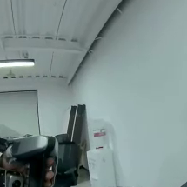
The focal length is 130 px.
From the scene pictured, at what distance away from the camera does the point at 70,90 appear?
4.229 meters

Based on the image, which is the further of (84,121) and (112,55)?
(84,121)

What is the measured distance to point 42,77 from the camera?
13.282 ft

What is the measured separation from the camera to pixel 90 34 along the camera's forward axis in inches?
86.59

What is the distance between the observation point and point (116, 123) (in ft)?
5.459

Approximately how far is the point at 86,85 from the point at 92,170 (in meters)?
1.685

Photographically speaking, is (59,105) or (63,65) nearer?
(63,65)

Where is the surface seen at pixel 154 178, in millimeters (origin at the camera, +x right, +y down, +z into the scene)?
(560, 812, 985)

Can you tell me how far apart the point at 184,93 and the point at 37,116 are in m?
3.849

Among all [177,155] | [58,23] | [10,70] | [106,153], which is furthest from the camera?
[10,70]

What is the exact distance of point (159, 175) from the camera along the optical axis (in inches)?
36.68

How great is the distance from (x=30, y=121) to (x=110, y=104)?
288.7 cm

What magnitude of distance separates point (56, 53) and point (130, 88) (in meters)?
2.059

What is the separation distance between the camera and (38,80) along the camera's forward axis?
4001 mm

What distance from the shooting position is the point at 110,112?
5.983 ft

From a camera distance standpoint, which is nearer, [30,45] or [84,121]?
[30,45]

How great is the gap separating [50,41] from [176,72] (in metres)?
2.219

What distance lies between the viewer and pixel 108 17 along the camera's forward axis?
5.809 feet

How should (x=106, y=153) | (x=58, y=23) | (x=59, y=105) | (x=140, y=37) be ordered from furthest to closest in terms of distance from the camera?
(x=59, y=105)
(x=58, y=23)
(x=106, y=153)
(x=140, y=37)

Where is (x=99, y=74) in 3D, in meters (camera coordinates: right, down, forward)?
(0.096, -0.319, 2.225)

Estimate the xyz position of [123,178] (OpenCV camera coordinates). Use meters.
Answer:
(0.359, 1.141, 1.488)

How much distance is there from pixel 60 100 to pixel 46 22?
2440 millimetres

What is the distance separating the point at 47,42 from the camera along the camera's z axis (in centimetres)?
239.9
